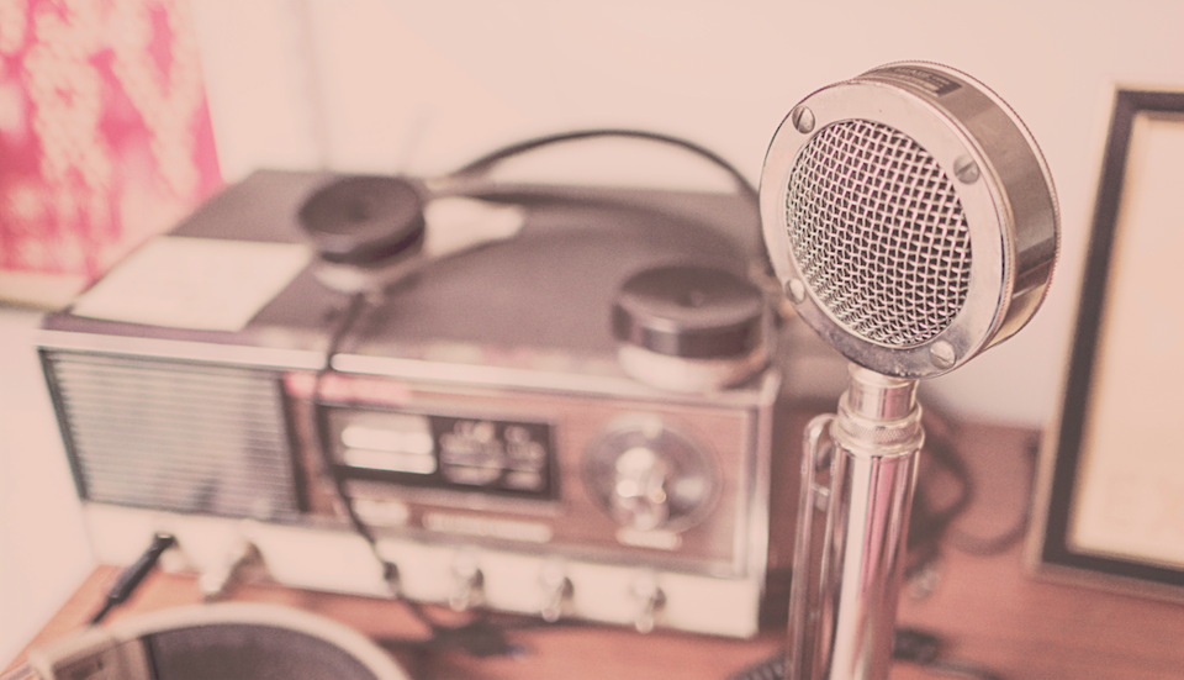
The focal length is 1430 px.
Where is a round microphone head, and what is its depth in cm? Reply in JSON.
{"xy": [909, 219], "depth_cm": 41.2}
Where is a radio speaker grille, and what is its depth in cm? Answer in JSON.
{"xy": [175, 435], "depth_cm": 59.9}
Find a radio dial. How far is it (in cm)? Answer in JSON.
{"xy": [650, 475], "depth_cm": 55.8}
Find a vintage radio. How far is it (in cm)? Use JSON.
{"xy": [447, 399], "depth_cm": 57.0}
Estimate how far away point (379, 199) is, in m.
0.63
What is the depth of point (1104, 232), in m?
0.58
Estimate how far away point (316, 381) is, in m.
0.57
